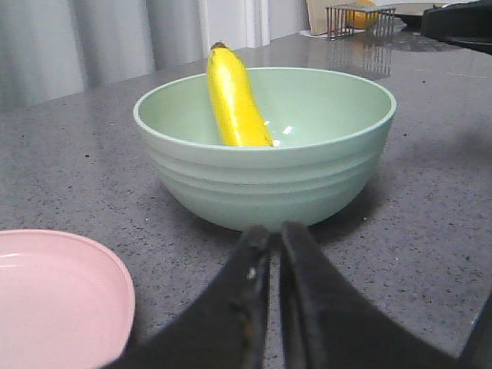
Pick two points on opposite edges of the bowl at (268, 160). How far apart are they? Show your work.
Real span ≈ 16.0 cm
Opposite edges: (146, 149), (382, 149)
Span in pixels = 382 - 146 = 236 px
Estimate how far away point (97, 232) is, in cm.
36.2
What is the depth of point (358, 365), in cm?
5.7
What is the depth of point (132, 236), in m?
0.357
